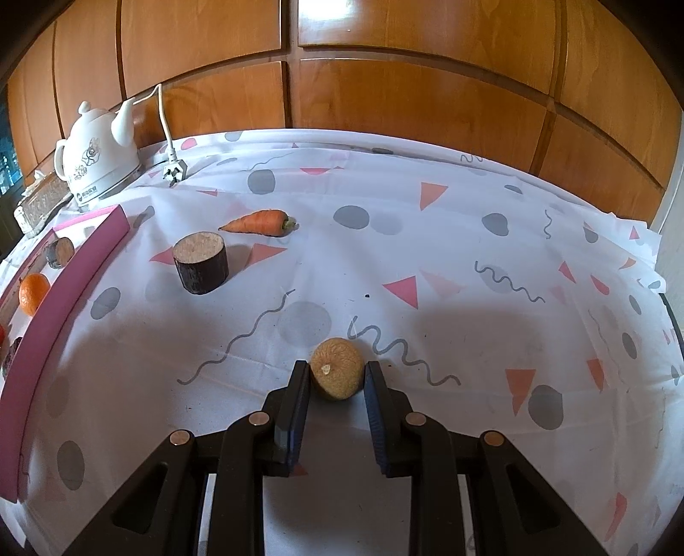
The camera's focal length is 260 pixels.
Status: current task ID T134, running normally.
[request] How much distance separates the camera from the point at (214, 157) (centimeters)?
[reply] 33.5 centimeters
[request] How much more depth does the point at (278, 306) have than the point at (402, 460) (centimeters)?
[reply] 9.0 centimeters
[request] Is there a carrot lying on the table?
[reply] Yes, a carrot is lying on the table.
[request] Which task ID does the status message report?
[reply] Task ID T134
[request] What's the camera's distance to the spotty tablecloth at (449, 257) (centimeters)?
[reply] 19.1 centimeters
[request] Find which of the point at (204, 243) and the point at (493, 217) lies farther from the camera.
[reply] the point at (493, 217)
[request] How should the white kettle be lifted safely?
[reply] Hold it by its handle and keep it upright so that nothing spills from the spout.
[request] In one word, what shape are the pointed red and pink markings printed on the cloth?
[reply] Triangles
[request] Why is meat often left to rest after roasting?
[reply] Resting helps the meat keep its juices when it is sliced.
